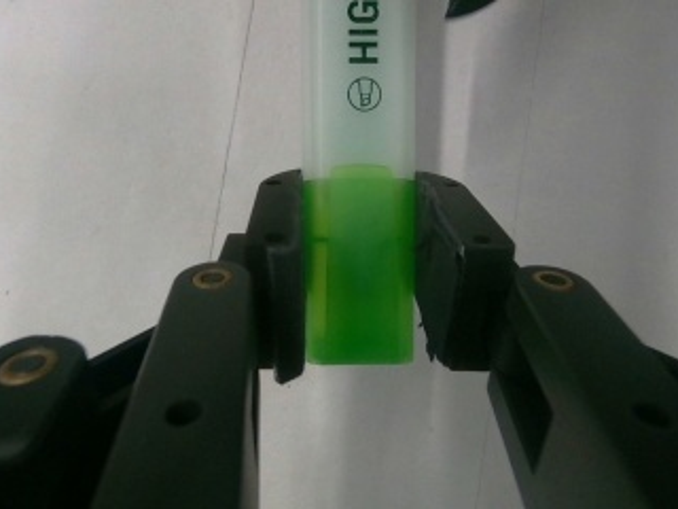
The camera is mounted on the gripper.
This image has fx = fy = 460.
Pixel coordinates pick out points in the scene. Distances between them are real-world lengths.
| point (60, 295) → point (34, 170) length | 1.7 inches |
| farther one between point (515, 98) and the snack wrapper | can't see any snack wrapper |
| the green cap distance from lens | 3.6 inches |
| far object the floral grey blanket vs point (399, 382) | floral grey blanket not found |
